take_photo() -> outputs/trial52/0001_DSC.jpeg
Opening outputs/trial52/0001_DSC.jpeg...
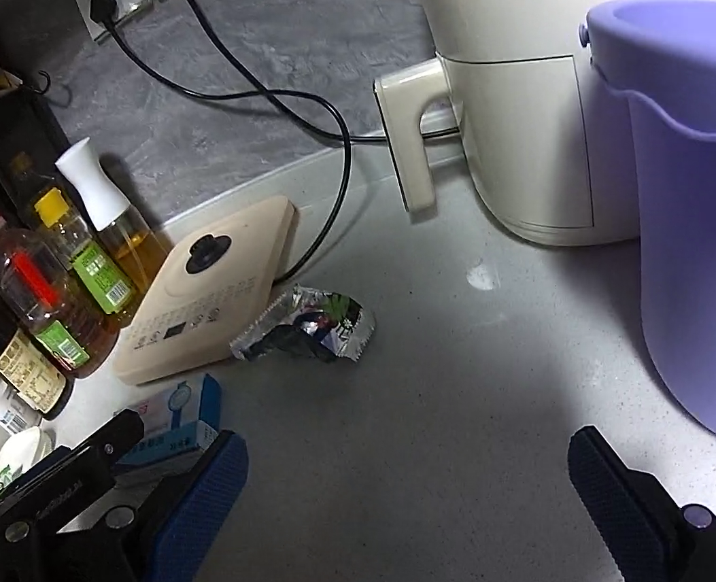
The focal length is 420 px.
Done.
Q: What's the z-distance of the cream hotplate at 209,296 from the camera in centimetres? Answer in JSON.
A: {"estimate_cm": 35.6}
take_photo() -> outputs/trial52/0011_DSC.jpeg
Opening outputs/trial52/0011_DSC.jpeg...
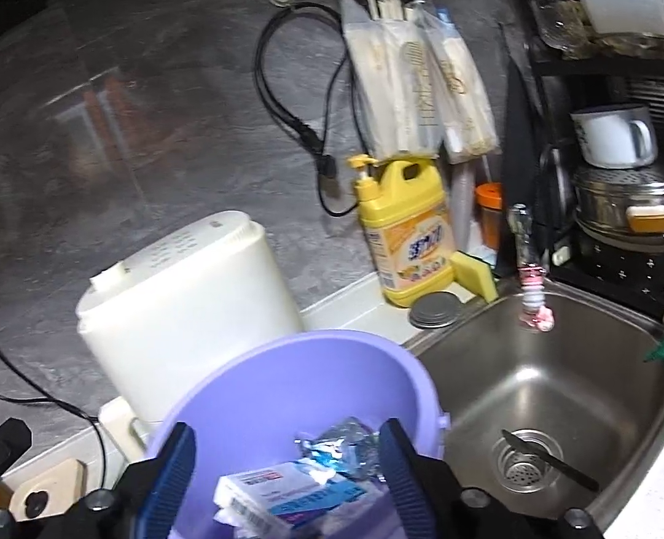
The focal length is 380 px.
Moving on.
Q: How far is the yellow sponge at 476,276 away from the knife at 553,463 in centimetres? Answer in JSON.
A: {"estimate_cm": 30.1}
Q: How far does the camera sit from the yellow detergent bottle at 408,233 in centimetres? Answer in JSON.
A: {"estimate_cm": 55.4}
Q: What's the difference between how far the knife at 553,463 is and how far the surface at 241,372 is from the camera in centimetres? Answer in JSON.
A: {"estimate_cm": 12.6}
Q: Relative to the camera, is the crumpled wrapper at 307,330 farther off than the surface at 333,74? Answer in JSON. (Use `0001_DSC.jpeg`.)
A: {"estimate": false}
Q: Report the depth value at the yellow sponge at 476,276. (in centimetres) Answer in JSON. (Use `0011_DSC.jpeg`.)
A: {"estimate_cm": 54.4}
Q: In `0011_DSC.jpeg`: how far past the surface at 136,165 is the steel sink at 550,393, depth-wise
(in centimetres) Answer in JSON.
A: {"estimate_cm": 8.2}
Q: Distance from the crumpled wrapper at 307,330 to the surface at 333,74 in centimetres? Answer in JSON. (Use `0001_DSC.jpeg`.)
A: {"estimate_cm": 29.1}
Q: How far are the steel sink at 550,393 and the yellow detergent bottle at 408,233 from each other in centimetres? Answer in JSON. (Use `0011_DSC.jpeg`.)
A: {"estimate_cm": 35.0}
